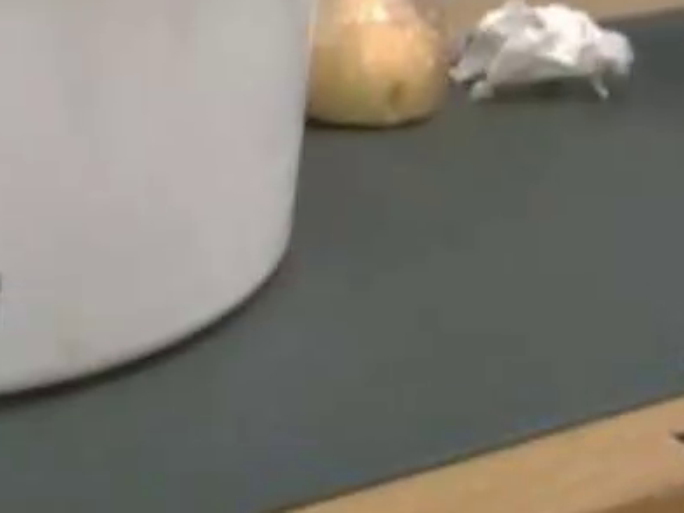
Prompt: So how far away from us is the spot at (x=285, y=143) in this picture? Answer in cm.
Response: Looks like 25.2cm.

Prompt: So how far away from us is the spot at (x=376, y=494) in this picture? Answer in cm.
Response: Looks like 19.2cm.

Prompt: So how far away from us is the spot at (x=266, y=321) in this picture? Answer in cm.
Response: Looks like 25.6cm.

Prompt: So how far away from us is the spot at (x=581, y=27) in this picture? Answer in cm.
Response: Looks like 45.4cm.

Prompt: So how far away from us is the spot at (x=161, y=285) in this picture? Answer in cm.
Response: Looks like 22.4cm.

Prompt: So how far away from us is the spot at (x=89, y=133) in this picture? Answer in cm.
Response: Looks like 19.6cm.

